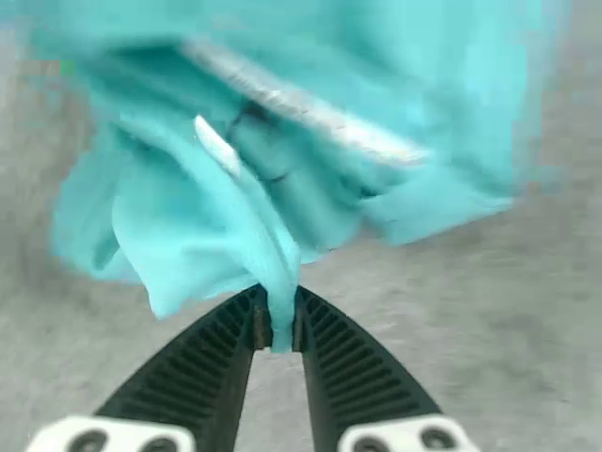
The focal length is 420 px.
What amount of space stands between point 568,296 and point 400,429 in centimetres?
18.3

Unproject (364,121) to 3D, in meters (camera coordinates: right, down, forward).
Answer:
(0.021, -0.040, 0.162)

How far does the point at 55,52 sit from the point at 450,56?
0.148 m

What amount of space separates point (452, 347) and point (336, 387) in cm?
15.4

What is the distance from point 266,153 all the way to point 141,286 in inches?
3.75

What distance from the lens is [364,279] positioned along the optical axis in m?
0.208

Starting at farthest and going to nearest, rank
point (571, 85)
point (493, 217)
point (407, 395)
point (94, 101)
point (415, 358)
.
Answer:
1. point (415, 358)
2. point (493, 217)
3. point (571, 85)
4. point (94, 101)
5. point (407, 395)

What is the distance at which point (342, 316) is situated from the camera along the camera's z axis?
0.117 metres

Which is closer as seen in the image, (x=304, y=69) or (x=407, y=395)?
(x=407, y=395)

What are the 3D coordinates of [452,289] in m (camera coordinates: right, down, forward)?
(0.071, 0.031, 0.212)

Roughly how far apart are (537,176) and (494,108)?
46mm

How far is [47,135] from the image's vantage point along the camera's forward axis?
17.7cm

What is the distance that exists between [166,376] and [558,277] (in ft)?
0.643

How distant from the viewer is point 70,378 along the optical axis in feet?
0.730

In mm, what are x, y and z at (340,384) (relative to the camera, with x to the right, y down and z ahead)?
(7, 34, 91)

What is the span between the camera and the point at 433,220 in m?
0.174

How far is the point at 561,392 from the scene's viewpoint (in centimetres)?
23.8

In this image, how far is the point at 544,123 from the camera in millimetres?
182

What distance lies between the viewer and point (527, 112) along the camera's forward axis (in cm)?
18.0

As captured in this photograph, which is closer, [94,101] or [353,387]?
[353,387]

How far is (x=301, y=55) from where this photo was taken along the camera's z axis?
0.156 metres

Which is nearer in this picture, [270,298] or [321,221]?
[270,298]

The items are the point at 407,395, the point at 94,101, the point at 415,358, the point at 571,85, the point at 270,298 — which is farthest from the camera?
the point at 415,358
